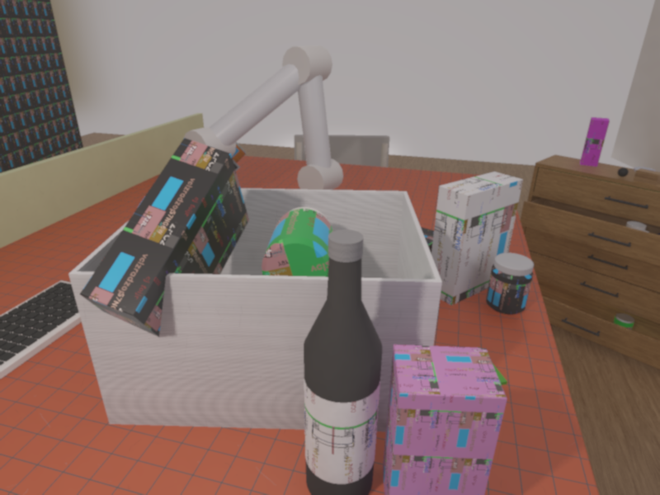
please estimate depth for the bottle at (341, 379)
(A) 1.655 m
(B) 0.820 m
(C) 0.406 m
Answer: (C)
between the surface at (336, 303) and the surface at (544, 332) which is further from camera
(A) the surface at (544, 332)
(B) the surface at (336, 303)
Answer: (A)
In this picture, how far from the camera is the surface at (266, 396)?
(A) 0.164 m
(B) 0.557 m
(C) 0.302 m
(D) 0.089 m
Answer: (B)
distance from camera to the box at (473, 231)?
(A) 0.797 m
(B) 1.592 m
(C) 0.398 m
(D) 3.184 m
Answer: (A)
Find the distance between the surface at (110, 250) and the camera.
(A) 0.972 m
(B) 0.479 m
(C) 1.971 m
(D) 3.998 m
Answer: (B)
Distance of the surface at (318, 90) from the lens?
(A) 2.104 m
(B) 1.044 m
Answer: (B)
